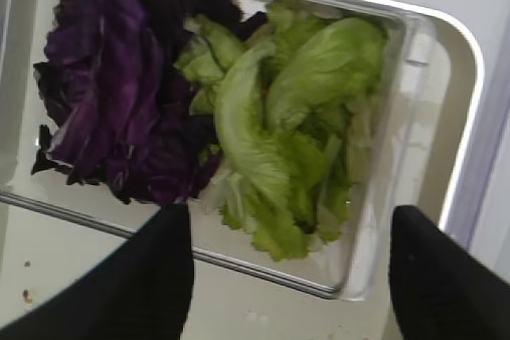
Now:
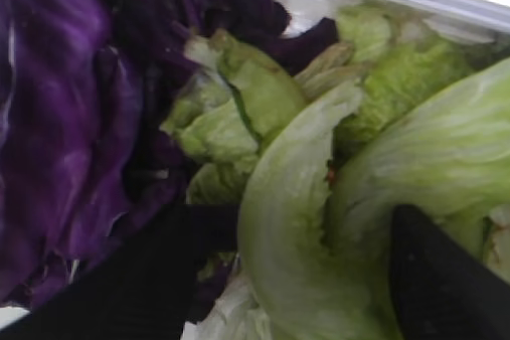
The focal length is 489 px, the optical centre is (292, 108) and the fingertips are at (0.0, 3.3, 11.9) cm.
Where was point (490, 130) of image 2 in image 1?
[332, 55]
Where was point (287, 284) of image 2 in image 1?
[241, 146]
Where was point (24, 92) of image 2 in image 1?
[107, 47]
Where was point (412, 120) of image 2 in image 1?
[297, 55]
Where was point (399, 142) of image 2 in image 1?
[292, 66]
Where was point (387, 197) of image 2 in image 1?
[289, 97]
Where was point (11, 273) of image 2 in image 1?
[99, 148]
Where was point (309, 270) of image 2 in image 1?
[253, 139]
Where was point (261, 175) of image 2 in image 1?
[224, 87]
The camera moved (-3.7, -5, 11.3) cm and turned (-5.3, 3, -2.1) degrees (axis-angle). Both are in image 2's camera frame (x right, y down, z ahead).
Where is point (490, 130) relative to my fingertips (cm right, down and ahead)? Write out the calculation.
Same point in image 1: (332, 55)
Lens distortion: small
Corrected for the turn = (332, 55) rotated by (5.3, -3, 2.1) degrees = (309, 10)
Disparity in x = 309 - 490 = -181 px
Pixels from centre = 309 - 292 = 17 px
Depth = (focal length * move right - pixels from centre * move ahead) / disparity = (489 * (-3.7) - 17 * 11.3) / (-181) = (-1809.3 - 192.1) / (-181) = -2001.4 / (-181) = 11.1 cm
Right of the camera = (x - centre x) * depth / focal length = (490 - 292) * 11.1 / 489 = 4.5 cm
Down from the camera = (y - centre y) * depth / focal length = (130 - 108) * 11.1 / 489 = 0.5 cm
From the fingertips = (right, down, depth) - fingertips = (4.5, 0.5, 11.1) - (0.0, 3.3, 11.9) = (4.5, -2.8, -0.8) cm
If I closed now, would that point be between the fingertips? no
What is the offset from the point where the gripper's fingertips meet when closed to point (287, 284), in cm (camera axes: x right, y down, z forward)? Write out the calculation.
Same point in image 1: (241, 146)
Lens distortion: small
Corrected for the turn = (241, 146) rotated by (5.3, -3, 2.1) degrees = (215, 98)
Disparity in y = 98 - 284 = -186 px
Pixels from centre = 98 - 108 = -10 px
Depth = (focal length * move down - pixels from centre * move ahead) / disparity = (489 * (-5) - (-10) * 11.3) / (-186) = (-2445 - (-113)) / (-186) = -2332 / (-186) = 12.5 cm
Right of the camera = (x - centre x) * depth / focal length = (287 - 292) * 12.5 / 489 = -0.1 cm
Down from the camera = (y - centre y) * depth / focal length = (284 - 108) * 12.5 / 489 = 4.5 cm
From the fingertips = (right, down, depth) - fingertips = (-0.1, 4.5, 12.5) - (0.0, 3.3, 11.9) = (-0.1, 1.2, 0.6) cm
If I closed now, would that point be between the fingertips? maybe
